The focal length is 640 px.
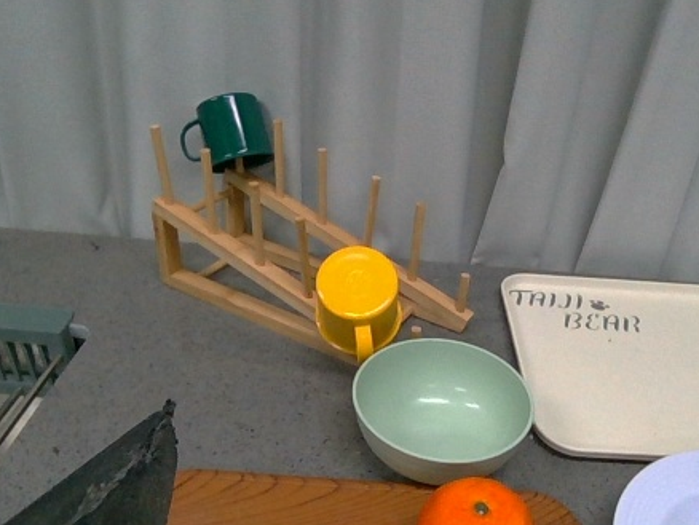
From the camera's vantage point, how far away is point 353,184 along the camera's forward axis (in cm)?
73.5

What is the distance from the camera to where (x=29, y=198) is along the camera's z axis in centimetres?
78.6

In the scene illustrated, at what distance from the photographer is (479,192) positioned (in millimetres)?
732

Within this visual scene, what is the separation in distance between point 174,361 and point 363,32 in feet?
1.222

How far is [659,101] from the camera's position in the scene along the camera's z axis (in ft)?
2.107

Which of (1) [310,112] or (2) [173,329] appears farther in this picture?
(1) [310,112]

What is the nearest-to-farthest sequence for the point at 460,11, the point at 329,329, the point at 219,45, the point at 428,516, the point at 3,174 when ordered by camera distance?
1. the point at 428,516
2. the point at 329,329
3. the point at 460,11
4. the point at 219,45
5. the point at 3,174

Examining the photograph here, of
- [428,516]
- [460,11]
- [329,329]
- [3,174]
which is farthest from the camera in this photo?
[3,174]

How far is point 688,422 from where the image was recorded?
536 millimetres

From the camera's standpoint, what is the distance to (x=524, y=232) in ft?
2.427

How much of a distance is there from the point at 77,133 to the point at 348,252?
0.402 metres

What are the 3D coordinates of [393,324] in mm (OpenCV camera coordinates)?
(39, 55, 559)

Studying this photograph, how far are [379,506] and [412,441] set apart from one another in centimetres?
7.5

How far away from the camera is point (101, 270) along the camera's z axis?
0.732 m

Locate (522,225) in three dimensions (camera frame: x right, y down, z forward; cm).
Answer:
(20.0, -4.2, 73.5)

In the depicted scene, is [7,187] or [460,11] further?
[7,187]

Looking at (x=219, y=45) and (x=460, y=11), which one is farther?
(x=219, y=45)

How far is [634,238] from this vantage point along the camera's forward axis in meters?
0.725

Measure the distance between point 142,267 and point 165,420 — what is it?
0.679 m

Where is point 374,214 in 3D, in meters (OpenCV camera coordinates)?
(0.026, -0.048, 0.656)

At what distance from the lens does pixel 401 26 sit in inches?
25.61

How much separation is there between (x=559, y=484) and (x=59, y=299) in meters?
0.529

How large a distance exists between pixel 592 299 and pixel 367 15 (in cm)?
38.7
